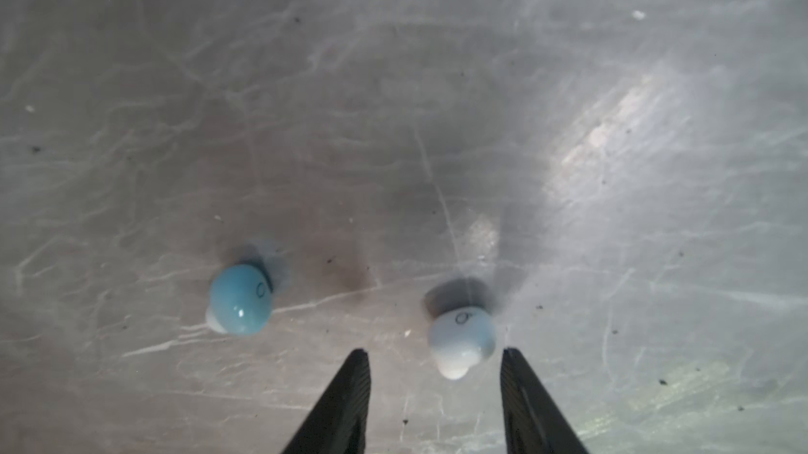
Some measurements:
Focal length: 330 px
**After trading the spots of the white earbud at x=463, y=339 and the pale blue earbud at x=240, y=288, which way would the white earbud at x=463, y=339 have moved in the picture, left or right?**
Left.

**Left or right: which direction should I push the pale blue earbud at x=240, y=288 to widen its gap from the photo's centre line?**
Left.

